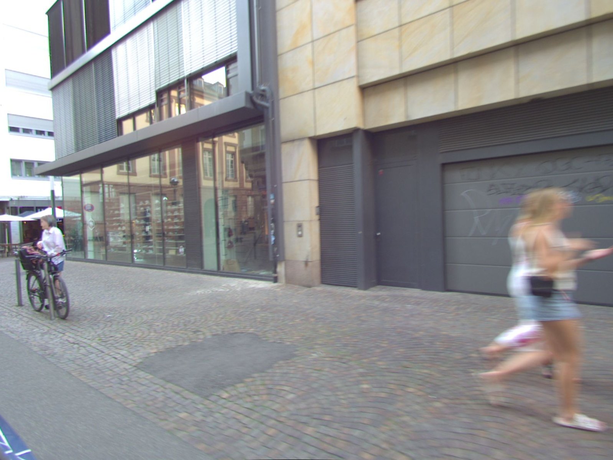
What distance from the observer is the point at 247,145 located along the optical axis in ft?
32.3

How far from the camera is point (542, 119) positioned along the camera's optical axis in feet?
19.6

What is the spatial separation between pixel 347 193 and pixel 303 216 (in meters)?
1.08

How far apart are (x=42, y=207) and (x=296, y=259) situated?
2518cm

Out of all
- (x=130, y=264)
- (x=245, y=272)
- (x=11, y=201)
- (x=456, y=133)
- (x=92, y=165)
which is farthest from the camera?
(x=11, y=201)

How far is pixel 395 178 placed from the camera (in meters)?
7.53

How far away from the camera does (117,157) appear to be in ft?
43.4

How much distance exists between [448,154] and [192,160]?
679 cm

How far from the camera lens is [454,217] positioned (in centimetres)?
697

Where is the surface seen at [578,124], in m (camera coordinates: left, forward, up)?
(-3.96, 5.69, 1.49)

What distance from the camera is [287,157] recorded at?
839cm

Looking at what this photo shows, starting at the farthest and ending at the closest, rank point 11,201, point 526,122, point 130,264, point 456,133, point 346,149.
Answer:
point 11,201
point 130,264
point 346,149
point 456,133
point 526,122

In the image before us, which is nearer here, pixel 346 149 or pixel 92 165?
pixel 346 149

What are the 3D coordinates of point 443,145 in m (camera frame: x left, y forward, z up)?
(-2.44, 6.91, 1.47)

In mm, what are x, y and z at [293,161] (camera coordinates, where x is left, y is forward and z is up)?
(281, 8261, 1436)

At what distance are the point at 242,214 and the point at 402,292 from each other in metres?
6.23

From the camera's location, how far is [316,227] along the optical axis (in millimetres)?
8204

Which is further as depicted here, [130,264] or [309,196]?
[130,264]

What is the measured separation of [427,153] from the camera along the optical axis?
23.3 feet

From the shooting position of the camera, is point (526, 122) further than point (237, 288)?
No

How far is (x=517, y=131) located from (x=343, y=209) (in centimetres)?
330

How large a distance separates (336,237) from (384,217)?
1047 millimetres

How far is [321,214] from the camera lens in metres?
8.23
